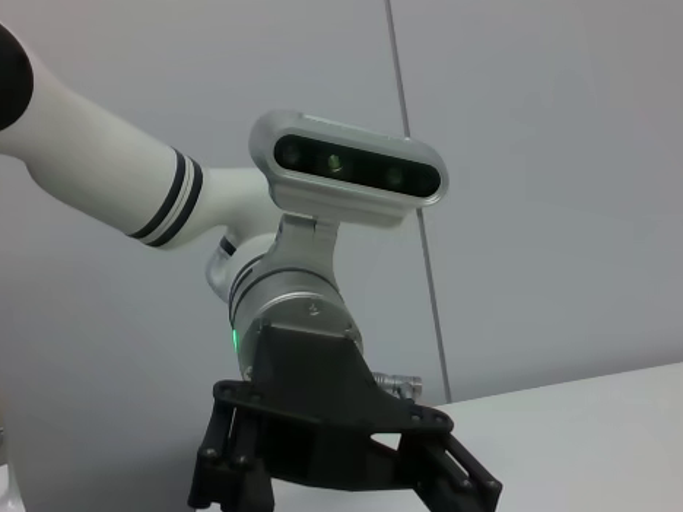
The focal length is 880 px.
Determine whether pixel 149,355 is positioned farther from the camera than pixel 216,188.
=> yes
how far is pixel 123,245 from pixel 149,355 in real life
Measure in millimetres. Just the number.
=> 103
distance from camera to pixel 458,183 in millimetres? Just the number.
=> 799
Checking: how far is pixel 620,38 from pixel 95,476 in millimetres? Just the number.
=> 621
